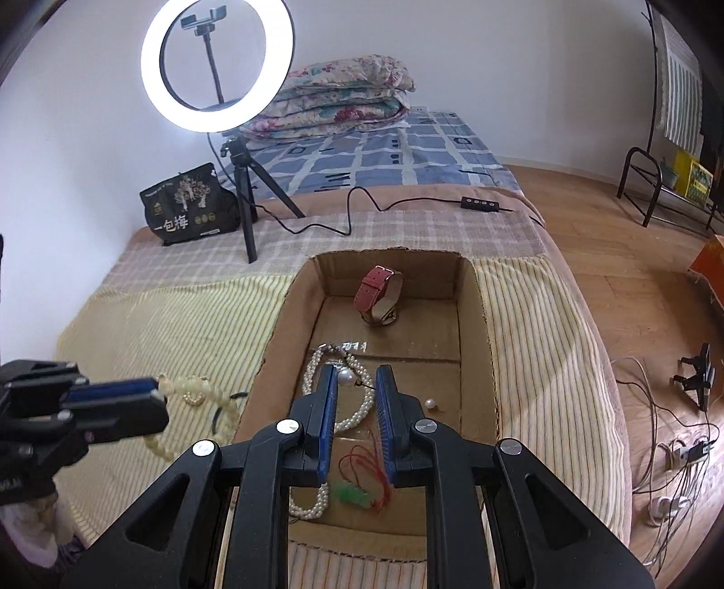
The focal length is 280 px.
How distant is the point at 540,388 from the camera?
21.2 centimetres

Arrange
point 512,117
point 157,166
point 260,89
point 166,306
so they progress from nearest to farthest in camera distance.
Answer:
point 260,89 < point 166,306 < point 157,166 < point 512,117

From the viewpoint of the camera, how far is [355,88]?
0.816m

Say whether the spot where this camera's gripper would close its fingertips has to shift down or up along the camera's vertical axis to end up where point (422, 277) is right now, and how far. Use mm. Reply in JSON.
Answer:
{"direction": "up", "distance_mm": 62}

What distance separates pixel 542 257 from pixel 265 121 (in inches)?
43.15

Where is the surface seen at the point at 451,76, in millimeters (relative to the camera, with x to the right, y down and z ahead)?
(495, -1168, 1034)

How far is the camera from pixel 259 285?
1.196 ft

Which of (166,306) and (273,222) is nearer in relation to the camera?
(166,306)

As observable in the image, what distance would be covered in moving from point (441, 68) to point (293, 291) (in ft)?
4.887

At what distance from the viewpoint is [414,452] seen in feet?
0.235

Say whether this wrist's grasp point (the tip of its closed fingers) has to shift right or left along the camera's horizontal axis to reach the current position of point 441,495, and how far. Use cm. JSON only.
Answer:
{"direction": "right", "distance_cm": 1.9}

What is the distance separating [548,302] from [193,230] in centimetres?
62.4

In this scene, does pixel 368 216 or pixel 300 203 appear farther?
pixel 300 203

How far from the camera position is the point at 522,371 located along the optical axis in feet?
0.752

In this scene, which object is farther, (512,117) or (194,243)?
(512,117)

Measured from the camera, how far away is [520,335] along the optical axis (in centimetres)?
25.5

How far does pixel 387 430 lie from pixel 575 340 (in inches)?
10.78

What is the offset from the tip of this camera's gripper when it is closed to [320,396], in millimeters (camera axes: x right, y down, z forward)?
(-14, -3, -34)

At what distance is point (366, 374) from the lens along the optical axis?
0.248m

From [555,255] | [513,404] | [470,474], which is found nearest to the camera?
[470,474]

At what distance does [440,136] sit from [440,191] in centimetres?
53.0

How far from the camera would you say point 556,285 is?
0.929 feet

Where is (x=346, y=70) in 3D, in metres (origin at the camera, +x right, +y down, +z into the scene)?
(-0.035, -0.832, 0.751)

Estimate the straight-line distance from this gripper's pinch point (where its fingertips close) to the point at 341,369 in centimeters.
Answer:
13.6

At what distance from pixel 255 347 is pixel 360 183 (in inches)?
17.62

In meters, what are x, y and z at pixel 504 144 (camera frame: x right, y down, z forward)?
(0.854, -0.902, 1.257)

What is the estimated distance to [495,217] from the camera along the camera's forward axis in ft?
1.319
